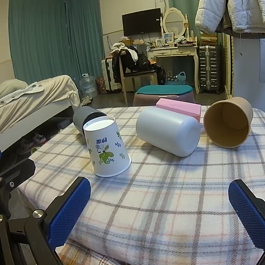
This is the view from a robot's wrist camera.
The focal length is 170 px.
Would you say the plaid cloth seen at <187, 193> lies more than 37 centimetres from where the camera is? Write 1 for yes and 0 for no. 0
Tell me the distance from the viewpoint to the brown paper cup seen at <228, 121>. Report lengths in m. About 0.309 metres
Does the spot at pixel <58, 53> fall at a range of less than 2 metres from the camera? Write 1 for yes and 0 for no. 0
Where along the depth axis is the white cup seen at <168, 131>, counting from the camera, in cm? About 25.3 centimetres
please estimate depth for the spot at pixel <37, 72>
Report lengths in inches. About 111.0 inches
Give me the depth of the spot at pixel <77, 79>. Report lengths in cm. About 368.8 centimetres
